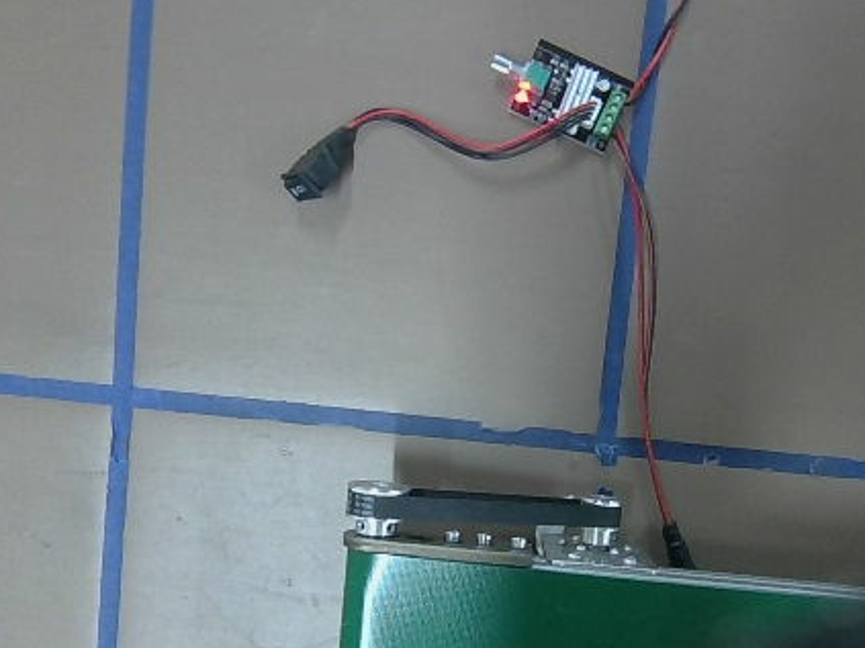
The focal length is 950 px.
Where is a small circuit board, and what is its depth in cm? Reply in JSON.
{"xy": [561, 80], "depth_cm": 44.1}
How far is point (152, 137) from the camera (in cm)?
44.8
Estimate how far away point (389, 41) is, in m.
0.444
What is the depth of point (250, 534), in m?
0.472
